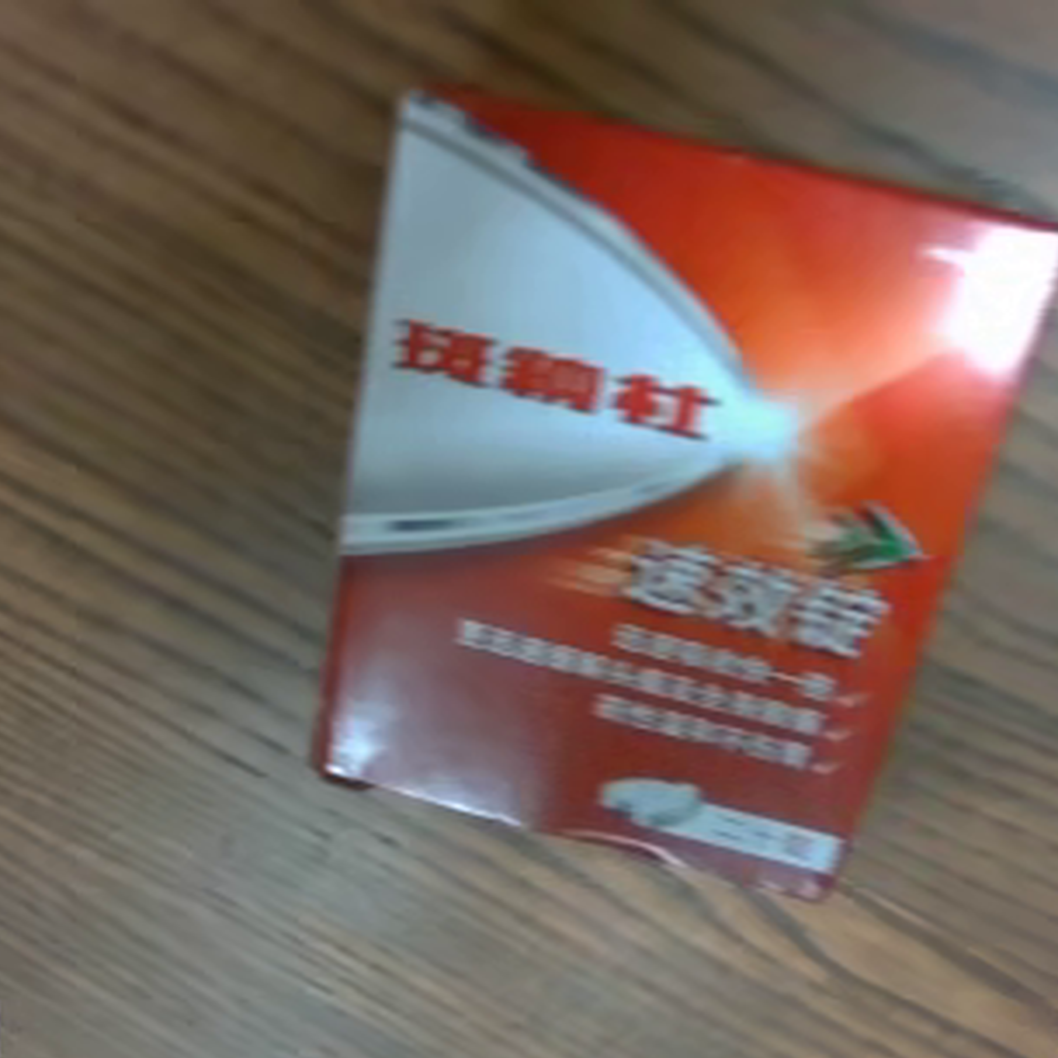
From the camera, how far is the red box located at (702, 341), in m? 0.124 m
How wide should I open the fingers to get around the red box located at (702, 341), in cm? 7.1 cm
